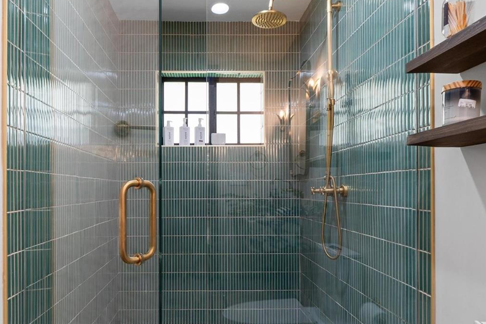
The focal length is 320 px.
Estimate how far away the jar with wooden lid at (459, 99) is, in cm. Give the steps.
Edges: (461, 80), (461, 121)
Real span ~ 10.8 cm
Span in the image = 121 - 80 = 41 px
Distance = focal length * real span / span in the image = 320 * 10.8 / 41 = 84.3 cm
